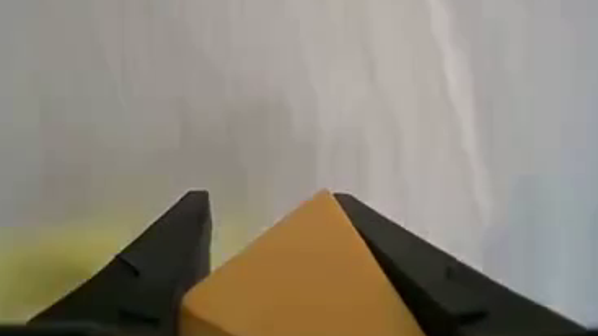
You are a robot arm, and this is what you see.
### Judging from the image, how far is the point at [101, 108] from the point at [171, 242] in cm?
18.5

### Is the distance from the camera to the point at [435, 300] smaller than the distance from the camera to the point at [232, 175]?
yes

### depth check: the point at [118, 292] vs the point at [101, 108], which is farther
point at [101, 108]

### depth of the point at [31, 134]
Measure in cm.
24.1

